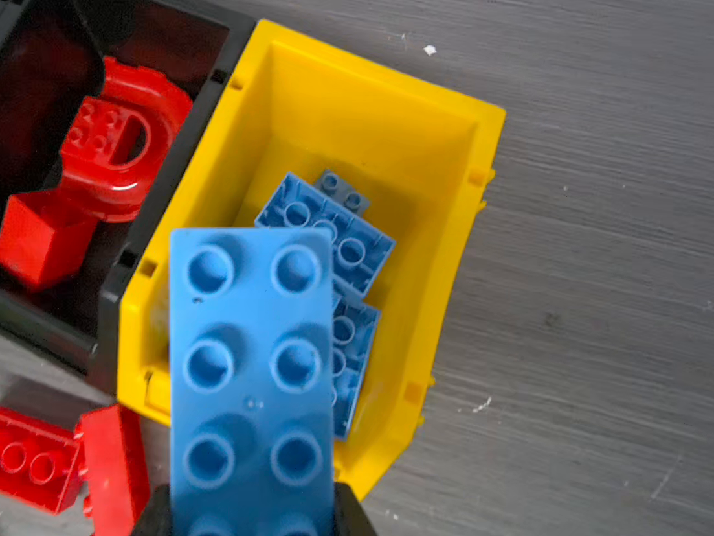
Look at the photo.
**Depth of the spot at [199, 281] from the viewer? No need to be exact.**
0.08 meters

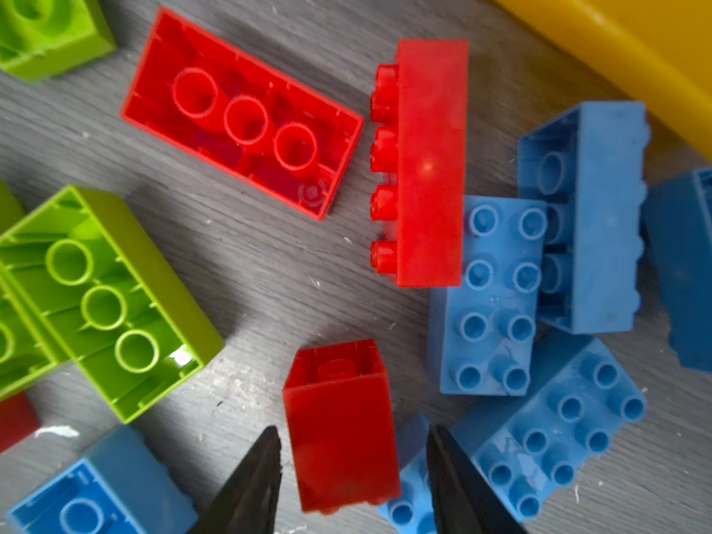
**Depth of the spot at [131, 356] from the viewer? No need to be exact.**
0.10 meters

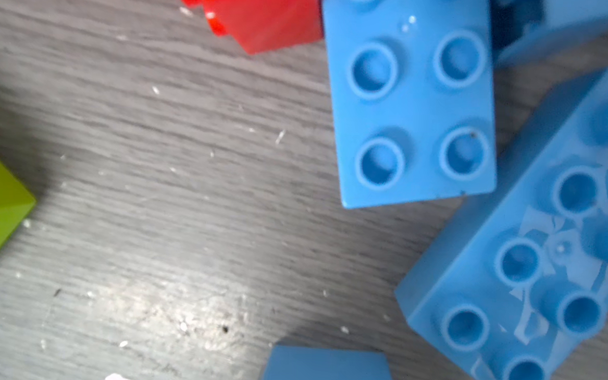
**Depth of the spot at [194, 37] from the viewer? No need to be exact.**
0.09 meters

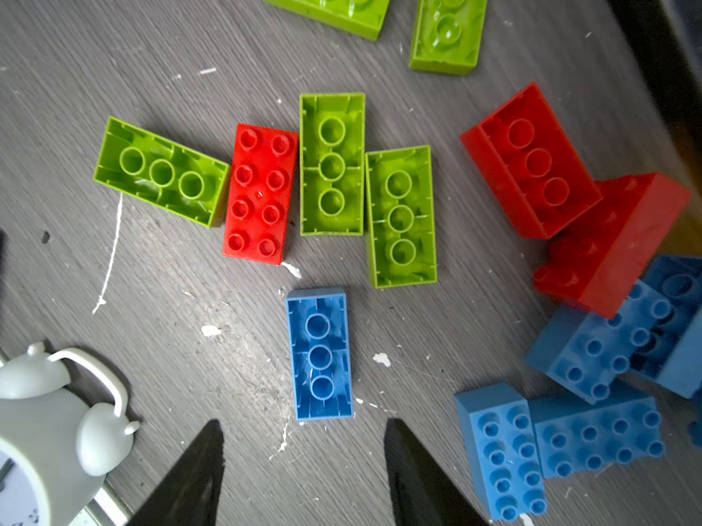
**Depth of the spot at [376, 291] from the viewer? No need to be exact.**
0.18 meters

